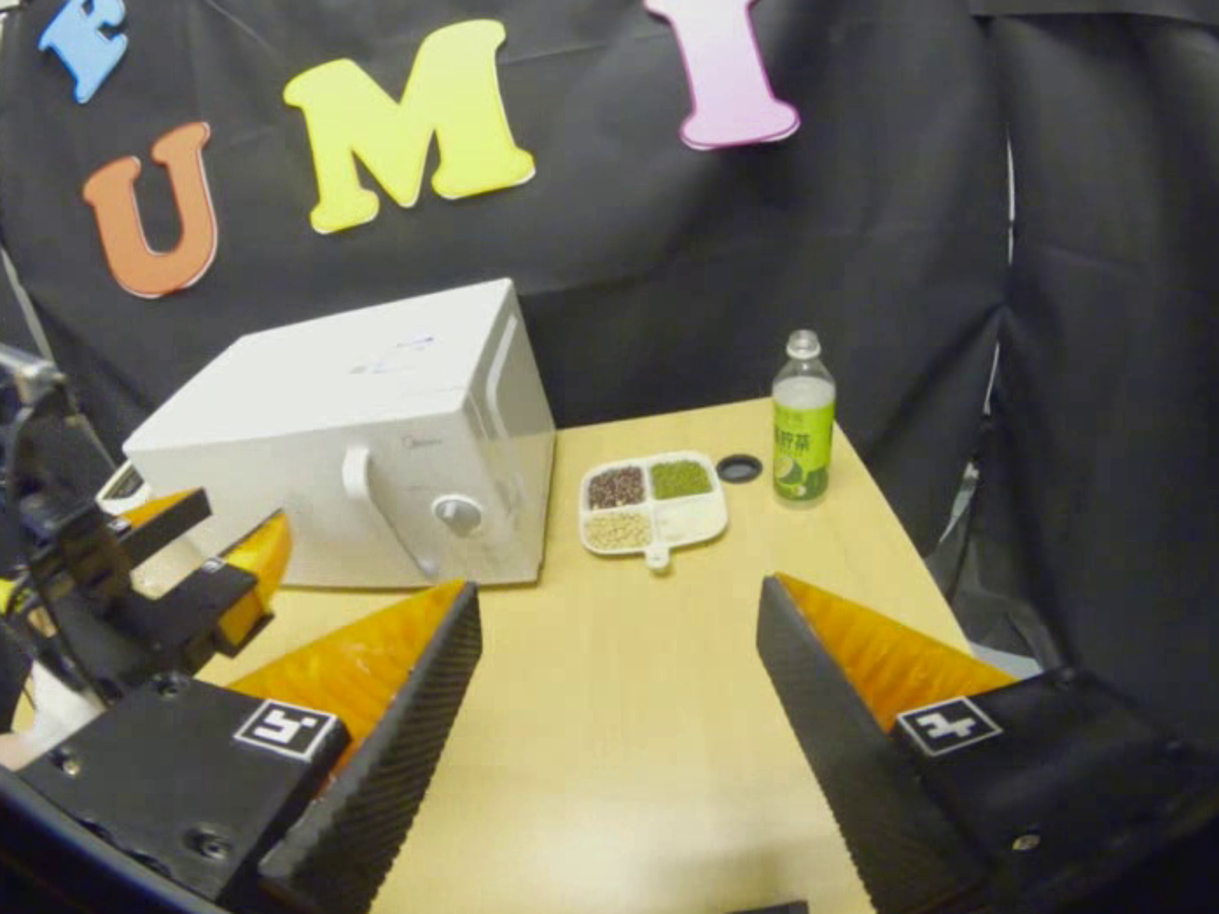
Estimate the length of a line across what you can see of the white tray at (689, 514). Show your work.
Actual span ≈ 16.3 cm
Edge pixels: (579, 523), (725, 503)
Span in pixels = √((725 − 579)² + (523 − 503)²) = 147 px
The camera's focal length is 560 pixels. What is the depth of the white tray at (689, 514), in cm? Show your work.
Depth = focal length × actual span ÷ span in pixels = 560 × 16.3 ÷ 147 = 62.1 cm
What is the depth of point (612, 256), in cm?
79.8
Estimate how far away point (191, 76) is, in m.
0.593
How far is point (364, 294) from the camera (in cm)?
81.7
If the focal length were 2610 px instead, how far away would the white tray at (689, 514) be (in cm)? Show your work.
Depth = focal length × actual span ÷ span in pixels = 2610 × 16.3 ÷ 147 = 289.4 cm
